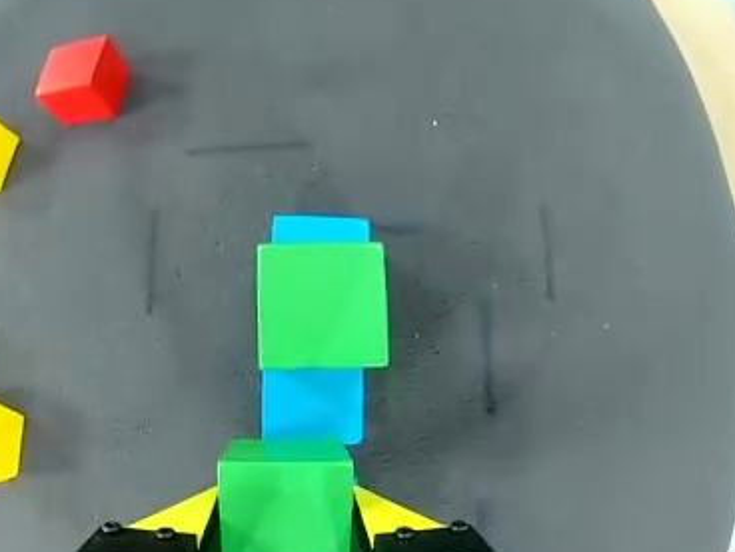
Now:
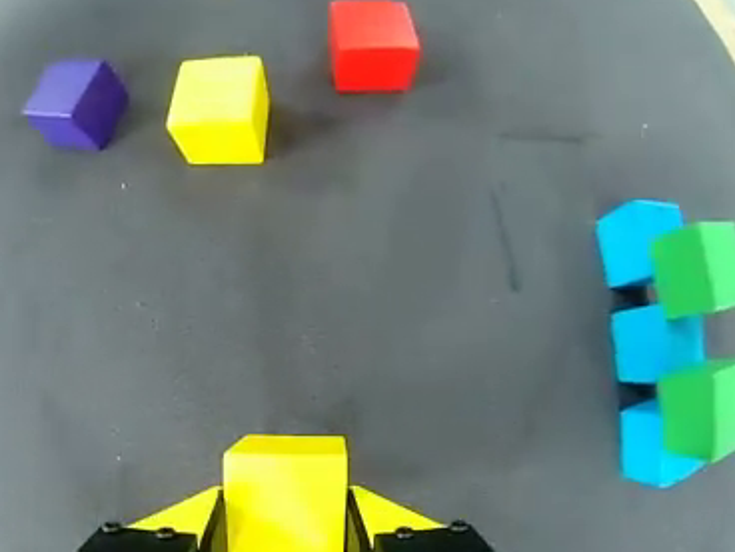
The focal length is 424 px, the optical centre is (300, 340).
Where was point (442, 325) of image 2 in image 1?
[77, 334]
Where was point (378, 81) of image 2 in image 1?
[85, 113]
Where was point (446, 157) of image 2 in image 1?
[121, 179]
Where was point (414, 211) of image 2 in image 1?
[78, 232]
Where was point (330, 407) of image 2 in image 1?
[3, 386]
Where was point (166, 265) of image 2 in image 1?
out of view
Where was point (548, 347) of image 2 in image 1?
[173, 370]
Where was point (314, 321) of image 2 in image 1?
[1, 319]
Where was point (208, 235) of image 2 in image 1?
out of view
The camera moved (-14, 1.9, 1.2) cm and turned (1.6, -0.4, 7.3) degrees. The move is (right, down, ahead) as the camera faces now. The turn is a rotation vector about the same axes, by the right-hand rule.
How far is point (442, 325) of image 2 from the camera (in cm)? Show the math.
Same point in image 1: (77, 334)
Lens distortion: too large to triangulate
Estimated depth ≈ 14.5 cm
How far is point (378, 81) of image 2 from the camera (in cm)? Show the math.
Same point in image 1: (85, 113)
Lens distortion: too large to triangulate
Estimated depth ≈ 14.6 cm
